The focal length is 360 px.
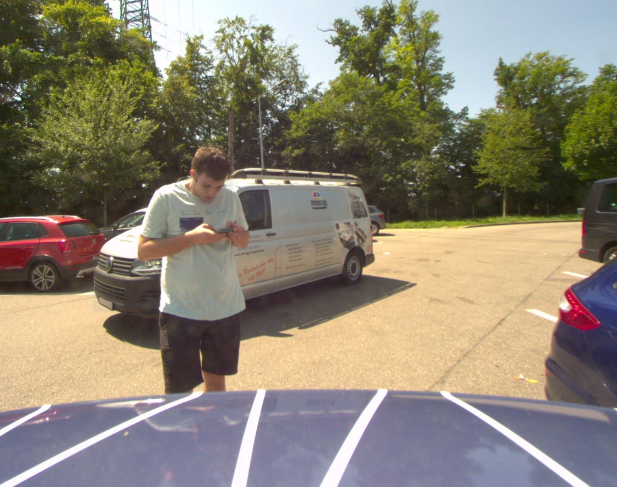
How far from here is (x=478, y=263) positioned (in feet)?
33.9

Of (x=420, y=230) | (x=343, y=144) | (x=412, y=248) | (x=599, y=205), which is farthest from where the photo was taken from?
(x=343, y=144)

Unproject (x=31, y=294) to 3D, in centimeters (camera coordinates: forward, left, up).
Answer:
(685, 575, -108)

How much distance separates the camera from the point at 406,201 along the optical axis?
31.4 metres

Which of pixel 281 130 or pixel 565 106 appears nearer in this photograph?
pixel 281 130

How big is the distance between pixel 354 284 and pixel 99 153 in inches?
525

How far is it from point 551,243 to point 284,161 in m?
17.5

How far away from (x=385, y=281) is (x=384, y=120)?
27.8m

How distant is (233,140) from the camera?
967 inches

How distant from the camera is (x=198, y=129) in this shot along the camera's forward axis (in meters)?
27.0

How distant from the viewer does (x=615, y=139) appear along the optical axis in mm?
26332

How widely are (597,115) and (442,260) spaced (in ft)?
90.7

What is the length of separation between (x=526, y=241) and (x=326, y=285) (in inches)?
486

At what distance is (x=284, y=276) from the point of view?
5399mm

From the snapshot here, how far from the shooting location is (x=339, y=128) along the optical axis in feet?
94.6

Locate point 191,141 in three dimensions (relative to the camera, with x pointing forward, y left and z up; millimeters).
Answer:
(24258, 8429, 7273)

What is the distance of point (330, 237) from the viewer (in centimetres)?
634

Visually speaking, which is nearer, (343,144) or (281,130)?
(343,144)

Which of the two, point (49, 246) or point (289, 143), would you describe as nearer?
point (49, 246)

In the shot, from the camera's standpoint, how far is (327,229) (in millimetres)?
6298

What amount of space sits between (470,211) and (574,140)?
10.3 meters

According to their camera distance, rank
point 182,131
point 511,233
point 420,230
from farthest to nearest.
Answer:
point 182,131, point 420,230, point 511,233

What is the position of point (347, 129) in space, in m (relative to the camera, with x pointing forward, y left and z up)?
(27.44, -2.82, 8.77)
